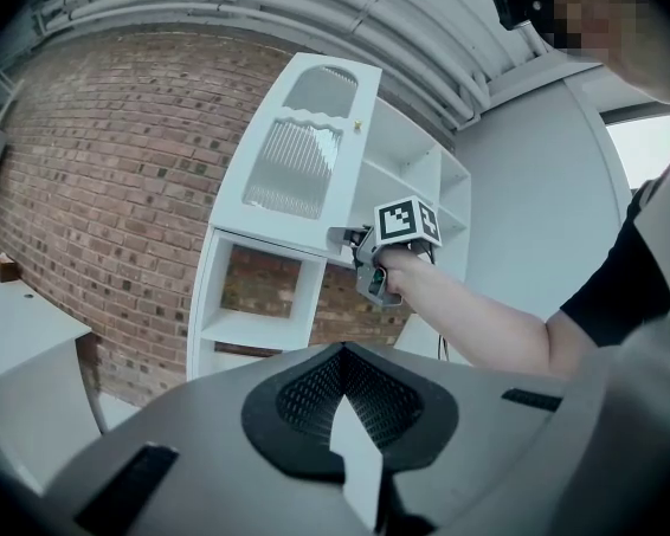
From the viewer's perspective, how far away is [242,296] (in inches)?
26.28

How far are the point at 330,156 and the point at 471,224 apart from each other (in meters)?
1.152

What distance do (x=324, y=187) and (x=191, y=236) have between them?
1.828 ft

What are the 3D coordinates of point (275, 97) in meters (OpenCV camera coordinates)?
(-0.170, -0.472, 0.362)

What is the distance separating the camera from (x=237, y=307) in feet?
2.173

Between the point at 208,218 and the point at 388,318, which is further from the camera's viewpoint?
the point at 388,318

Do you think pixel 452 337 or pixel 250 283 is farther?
pixel 250 283

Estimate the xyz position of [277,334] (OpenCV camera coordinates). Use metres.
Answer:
(-0.168, 0.196, 0.498)

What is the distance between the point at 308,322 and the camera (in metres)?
0.465

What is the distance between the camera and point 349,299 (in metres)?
0.857

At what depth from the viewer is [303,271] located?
0.625 metres

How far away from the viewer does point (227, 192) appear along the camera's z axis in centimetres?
35.2

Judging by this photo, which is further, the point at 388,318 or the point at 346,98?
the point at 388,318

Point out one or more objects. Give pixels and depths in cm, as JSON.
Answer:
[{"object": "door", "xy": [301, 160], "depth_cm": 40.9}]

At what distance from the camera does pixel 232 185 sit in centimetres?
35.4

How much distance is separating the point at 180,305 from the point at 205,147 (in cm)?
65.5

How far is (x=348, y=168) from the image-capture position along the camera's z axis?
0.434 metres

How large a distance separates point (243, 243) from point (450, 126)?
1955 millimetres
